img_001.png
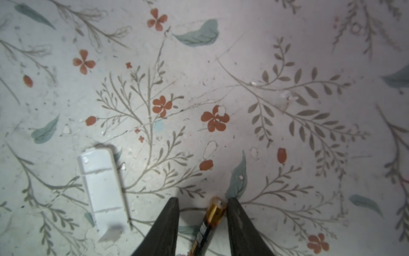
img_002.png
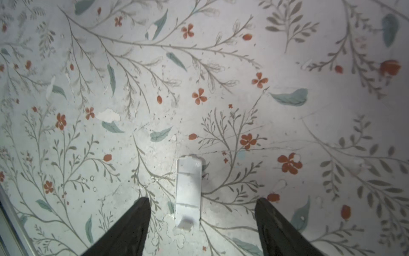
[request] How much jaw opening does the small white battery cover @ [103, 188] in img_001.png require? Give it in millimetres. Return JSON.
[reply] {"answer_mm": 25}
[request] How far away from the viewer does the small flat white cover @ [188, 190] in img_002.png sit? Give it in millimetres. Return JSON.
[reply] {"answer_mm": 132}
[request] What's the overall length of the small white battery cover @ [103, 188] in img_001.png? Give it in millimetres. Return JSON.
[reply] {"answer_mm": 59}
